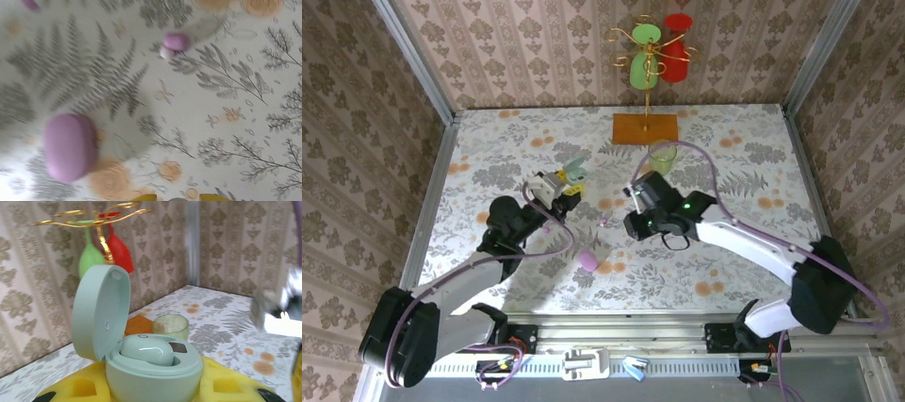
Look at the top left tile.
(1) Would the pink case seen at x=69, y=147 make it through a 7.3 centimetres-wide passage?
A. Yes
B. No
Solution: A
